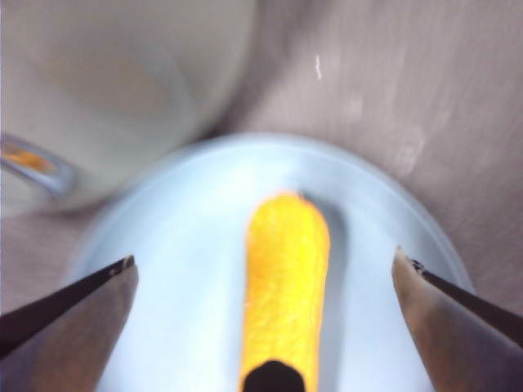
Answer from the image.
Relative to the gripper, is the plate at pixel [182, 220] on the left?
yes
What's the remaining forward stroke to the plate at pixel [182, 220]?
7.7 cm
